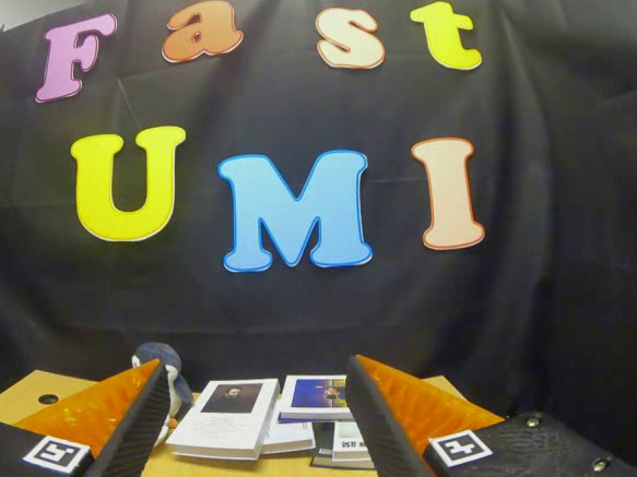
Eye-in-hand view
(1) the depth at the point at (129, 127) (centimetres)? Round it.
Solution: About 80 cm.
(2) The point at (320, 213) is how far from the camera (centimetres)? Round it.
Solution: I'd estimate 84 cm.
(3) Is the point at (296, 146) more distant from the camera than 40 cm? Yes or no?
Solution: yes
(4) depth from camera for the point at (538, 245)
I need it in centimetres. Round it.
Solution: I'd estimate 83 cm.
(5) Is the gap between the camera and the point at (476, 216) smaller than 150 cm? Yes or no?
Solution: yes
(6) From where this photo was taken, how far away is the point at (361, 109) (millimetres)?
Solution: Its depth is about 843 mm.
